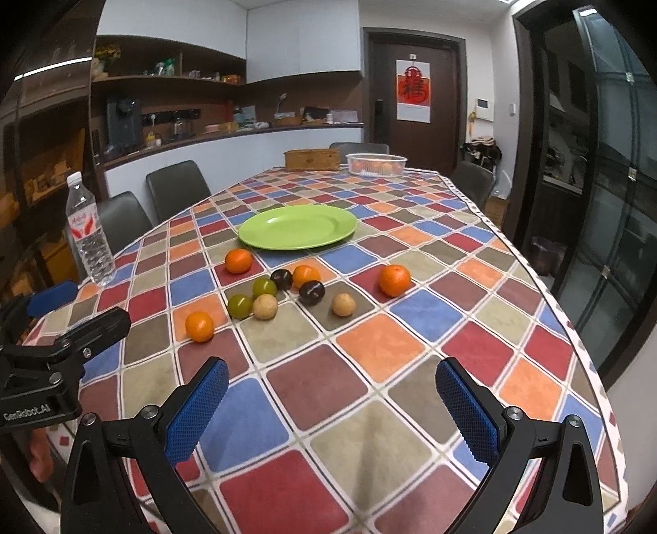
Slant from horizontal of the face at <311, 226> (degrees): 3°
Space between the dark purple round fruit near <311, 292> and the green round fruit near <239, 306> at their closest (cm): 5.5 centimetres
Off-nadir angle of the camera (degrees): 59°
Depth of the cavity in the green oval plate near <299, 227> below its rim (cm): 1.5 centimetres
